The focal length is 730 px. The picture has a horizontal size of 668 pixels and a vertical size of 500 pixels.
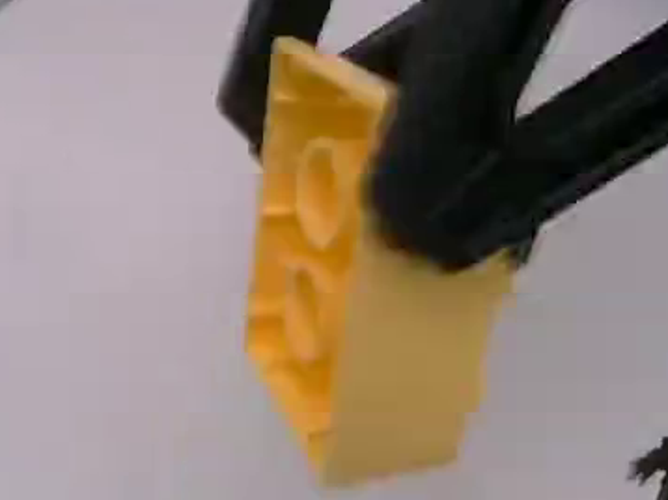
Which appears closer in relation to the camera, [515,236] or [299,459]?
[515,236]

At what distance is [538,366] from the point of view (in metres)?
0.290

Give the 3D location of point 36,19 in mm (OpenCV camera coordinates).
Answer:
(-177, -137, 421)

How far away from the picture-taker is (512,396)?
11.15 inches

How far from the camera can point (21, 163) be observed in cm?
35.7

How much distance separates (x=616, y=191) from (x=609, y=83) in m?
0.278

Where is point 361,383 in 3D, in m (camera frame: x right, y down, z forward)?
(0.003, 0.015, 0.083)

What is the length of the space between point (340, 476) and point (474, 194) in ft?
0.126

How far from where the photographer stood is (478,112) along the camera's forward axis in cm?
6.9

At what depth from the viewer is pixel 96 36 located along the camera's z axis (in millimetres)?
410

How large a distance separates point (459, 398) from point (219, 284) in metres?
0.235

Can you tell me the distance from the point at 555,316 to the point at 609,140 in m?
0.237

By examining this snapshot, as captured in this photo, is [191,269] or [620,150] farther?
[191,269]

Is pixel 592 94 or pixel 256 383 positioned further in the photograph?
pixel 256 383

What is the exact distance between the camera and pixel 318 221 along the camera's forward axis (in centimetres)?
8.8

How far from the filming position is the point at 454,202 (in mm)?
72

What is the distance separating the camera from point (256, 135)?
0.099 meters

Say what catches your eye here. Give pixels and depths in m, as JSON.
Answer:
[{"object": "yellow block", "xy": [402, 366], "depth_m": 0.083}]
